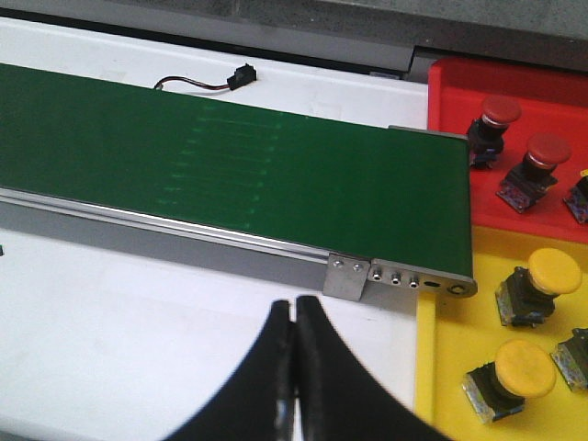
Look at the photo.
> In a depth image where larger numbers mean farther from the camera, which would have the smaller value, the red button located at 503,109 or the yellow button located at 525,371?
the yellow button
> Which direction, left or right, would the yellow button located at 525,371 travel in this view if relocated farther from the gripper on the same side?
right
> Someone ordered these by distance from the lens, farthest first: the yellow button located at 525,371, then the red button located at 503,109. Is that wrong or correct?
wrong
